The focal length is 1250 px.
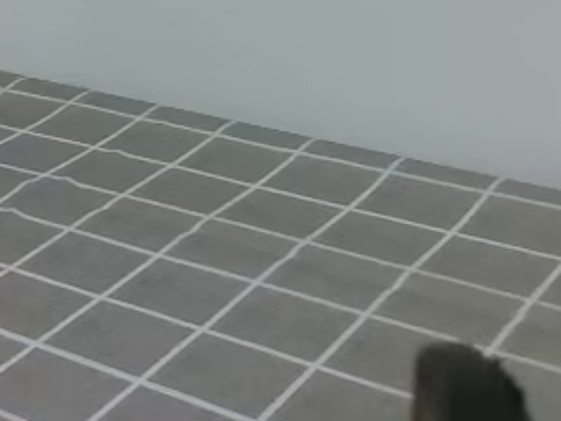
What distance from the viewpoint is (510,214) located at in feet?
1.776

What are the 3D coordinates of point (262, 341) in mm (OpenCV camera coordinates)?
(-7, 47, 451)

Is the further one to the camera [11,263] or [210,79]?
[210,79]

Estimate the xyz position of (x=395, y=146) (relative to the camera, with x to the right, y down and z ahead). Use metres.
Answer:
(0.054, -0.030, 0.599)

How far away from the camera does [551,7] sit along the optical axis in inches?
20.95

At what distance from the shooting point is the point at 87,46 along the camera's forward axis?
674 mm

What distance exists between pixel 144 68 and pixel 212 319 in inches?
9.10

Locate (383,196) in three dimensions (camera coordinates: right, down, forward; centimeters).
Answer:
(4.5, -0.6, 55.8)

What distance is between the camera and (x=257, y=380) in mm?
429

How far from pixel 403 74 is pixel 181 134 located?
0.117 m

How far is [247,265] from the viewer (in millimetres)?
502

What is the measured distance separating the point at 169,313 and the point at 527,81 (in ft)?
0.636

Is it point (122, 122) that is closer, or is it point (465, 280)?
point (465, 280)

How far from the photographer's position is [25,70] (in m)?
0.705

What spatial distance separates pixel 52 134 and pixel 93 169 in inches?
2.05

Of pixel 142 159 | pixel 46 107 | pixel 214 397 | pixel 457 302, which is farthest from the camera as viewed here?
pixel 46 107

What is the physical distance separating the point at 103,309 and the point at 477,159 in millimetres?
200

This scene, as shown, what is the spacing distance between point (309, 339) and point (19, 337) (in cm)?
10.6

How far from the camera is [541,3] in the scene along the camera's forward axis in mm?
533

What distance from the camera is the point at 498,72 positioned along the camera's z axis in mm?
557

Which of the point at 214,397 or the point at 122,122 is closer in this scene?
the point at 214,397

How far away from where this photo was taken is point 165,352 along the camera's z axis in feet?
1.460

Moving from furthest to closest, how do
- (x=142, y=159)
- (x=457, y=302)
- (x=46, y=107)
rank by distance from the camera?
(x=46, y=107), (x=142, y=159), (x=457, y=302)
